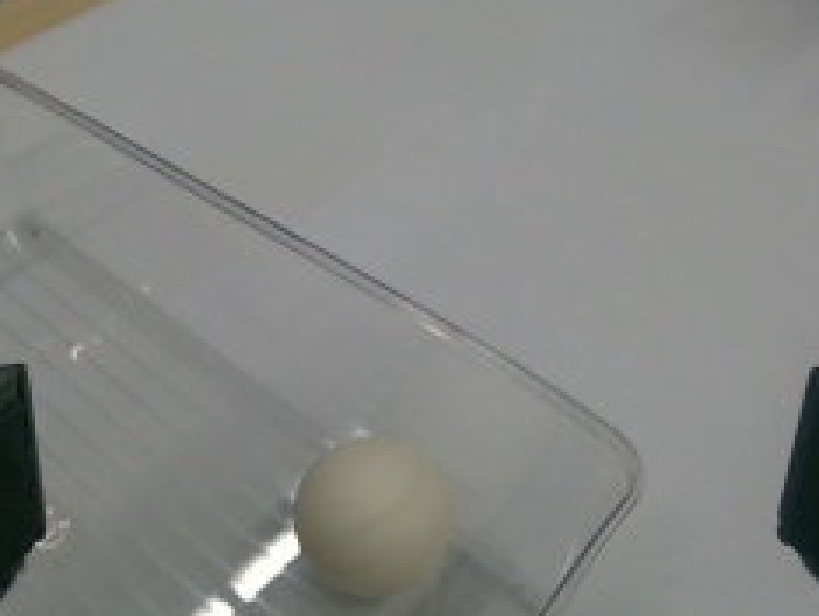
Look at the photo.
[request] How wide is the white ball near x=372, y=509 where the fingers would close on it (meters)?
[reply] About 0.038 meters across.
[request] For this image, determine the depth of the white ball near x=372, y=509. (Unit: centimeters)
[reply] It's about 18.3 centimeters away.
